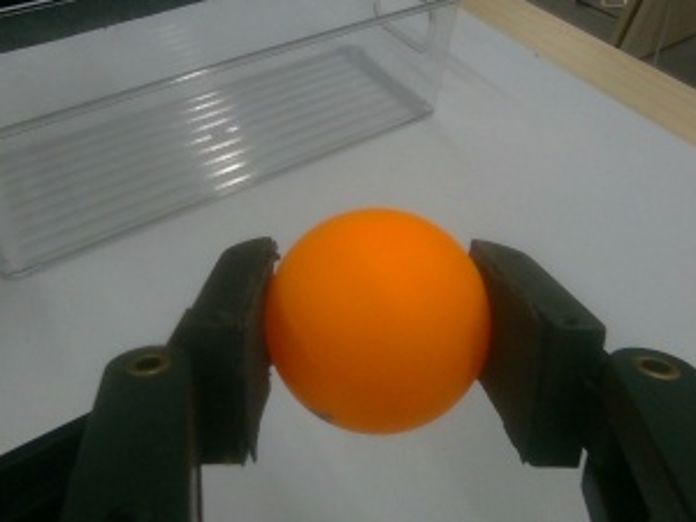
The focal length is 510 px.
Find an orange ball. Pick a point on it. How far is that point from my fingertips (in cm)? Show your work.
Where the fingertips would meet: at (363, 272), depth ≈ 11.2 cm
Orange ball: at (377, 300), depth ≈ 7.4 cm
Ahead = object depth − fingertip depth = 7.4 − 11.2 = -3.8 cm
Right of the fingertips ≈ -0.1 cm
Down from the fingertips ≈ 0.2 cm
Straight-line distance = √(ahead² + right² + down²) = √((-3.8)² + (-0.1)² + 0.2²) = 3.8 cm
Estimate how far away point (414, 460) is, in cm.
17.9
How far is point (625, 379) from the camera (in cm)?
6.3
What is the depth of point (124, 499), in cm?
4.6
